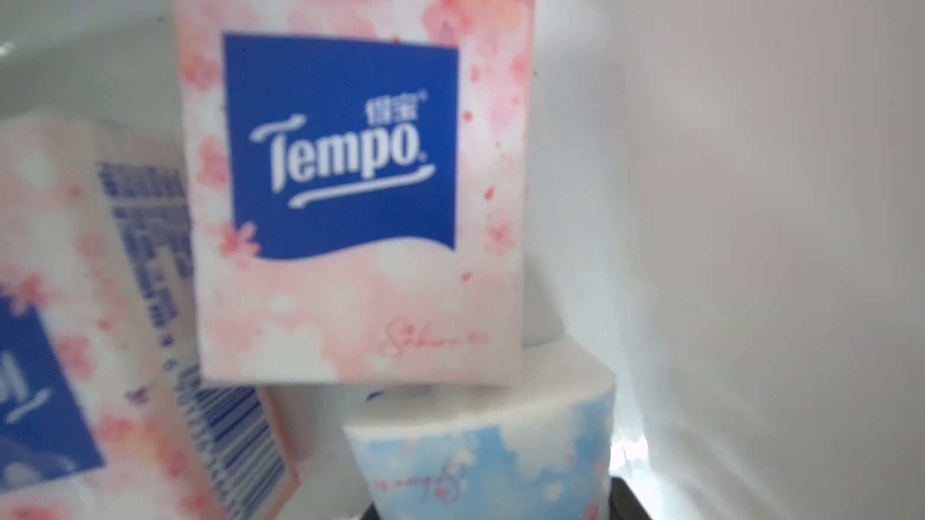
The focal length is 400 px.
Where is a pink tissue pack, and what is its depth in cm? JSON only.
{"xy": [355, 28], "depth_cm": 5.6}
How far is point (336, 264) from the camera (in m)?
0.060
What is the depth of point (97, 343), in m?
0.059
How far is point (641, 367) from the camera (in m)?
0.096
